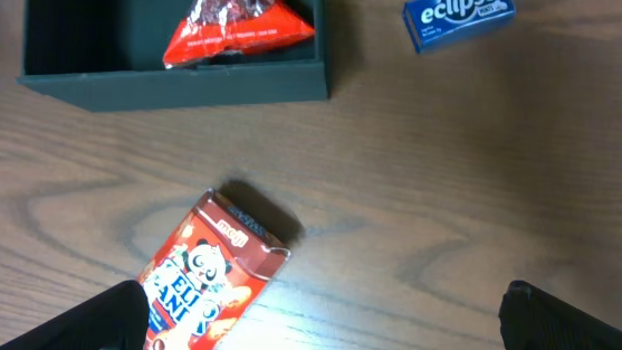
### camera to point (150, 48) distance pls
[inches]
Around 12.5in

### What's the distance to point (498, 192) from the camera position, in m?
Around 0.279m

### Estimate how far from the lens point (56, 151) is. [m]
Around 0.314m

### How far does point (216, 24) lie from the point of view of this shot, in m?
Around 0.256m

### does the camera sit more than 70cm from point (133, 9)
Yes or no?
No

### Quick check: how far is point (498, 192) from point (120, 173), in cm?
Around 30.8cm

